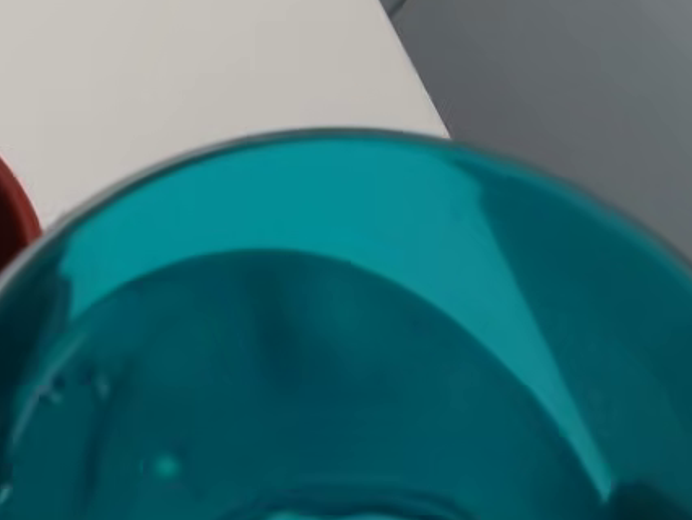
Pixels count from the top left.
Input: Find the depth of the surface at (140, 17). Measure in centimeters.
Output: The depth is 33.5 centimeters.
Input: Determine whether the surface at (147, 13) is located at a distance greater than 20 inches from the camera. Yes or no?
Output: no
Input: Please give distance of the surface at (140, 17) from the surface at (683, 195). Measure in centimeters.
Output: Just about 24.0 centimeters.
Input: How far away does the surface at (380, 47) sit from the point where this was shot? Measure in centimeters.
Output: Around 38.4 centimeters.
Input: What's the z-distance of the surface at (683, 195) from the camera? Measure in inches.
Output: 17.0 inches.
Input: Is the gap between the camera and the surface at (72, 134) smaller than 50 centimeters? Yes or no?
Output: yes
